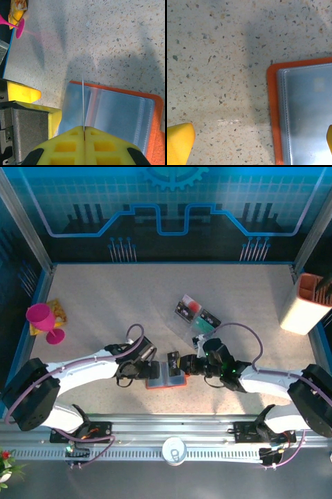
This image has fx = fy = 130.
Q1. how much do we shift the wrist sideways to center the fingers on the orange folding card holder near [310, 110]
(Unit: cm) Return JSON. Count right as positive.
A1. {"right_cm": 4.0}

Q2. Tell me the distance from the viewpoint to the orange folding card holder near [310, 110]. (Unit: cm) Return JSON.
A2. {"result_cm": 10.8}

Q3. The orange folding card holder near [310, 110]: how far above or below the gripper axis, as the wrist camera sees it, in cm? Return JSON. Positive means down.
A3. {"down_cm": -0.4}

